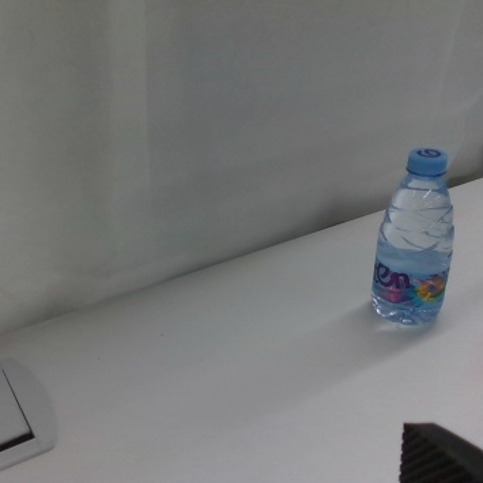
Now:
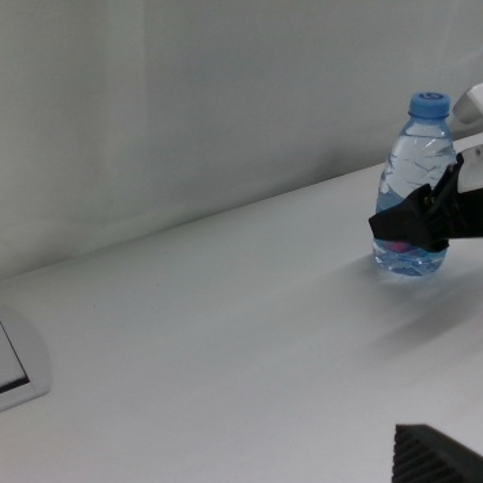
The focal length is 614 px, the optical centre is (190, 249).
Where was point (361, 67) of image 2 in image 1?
[356, 118]
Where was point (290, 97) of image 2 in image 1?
[288, 149]
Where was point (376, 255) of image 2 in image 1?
[375, 303]
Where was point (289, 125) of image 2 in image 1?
[287, 176]
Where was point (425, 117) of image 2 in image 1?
[422, 174]
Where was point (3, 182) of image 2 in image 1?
[9, 238]
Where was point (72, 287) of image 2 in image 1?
[77, 340]
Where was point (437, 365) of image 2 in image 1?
[440, 415]
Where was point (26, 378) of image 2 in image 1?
[31, 434]
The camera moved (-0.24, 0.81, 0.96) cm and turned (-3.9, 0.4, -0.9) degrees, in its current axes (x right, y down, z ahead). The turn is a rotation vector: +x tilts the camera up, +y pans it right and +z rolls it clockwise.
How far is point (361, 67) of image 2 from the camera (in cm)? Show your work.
In image 1: (356, 118)
Lens distortion: small
Without the rotation = (356, 118) rotated by (3.9, -0.4, 0.9) degrees = (357, 77)
Shift in y = 77 - 67 = 10 px
Pixels from centre = 77 - 249 = -172 px
Depth = (focal length · move down - pixels from centre · move ahead) / shift = (614 · 0.81 - (-172) · 0.96) / 10 = (497.34 - (-165.12)) / 10 = 662.46 / 10 = 66.2 cm
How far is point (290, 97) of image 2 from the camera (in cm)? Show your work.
In image 1: (288, 149)
Lens distortion: small
Without the rotation = (288, 149) rotated by (3.9, -0.4, 0.9) degrees = (287, 107)
Shift in y = 107 - 97 = 10 px
Pixels from centre = 107 - 249 = -142 px
Depth = (focal length · move down - pixels from centre · move ahead) / shift = (614 · 0.81 - (-142) · 0.96) / 10 = (497.34 - (-136.32)) / 10 = 633.66 / 10 = 63.4 cm
